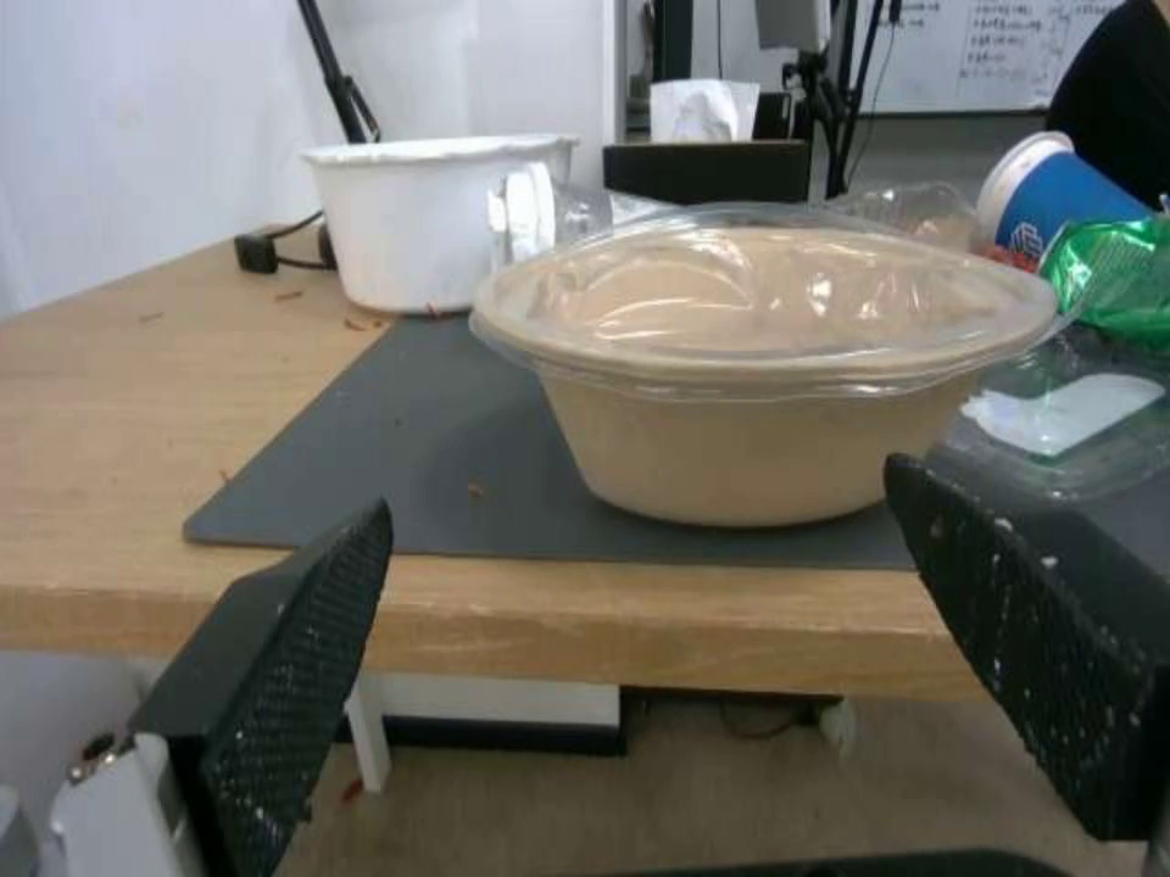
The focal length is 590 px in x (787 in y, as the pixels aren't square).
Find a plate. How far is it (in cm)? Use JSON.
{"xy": [756, 367], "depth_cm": 16.4}
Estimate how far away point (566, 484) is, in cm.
25.8
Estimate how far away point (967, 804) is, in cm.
102.1
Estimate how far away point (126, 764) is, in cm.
6.2
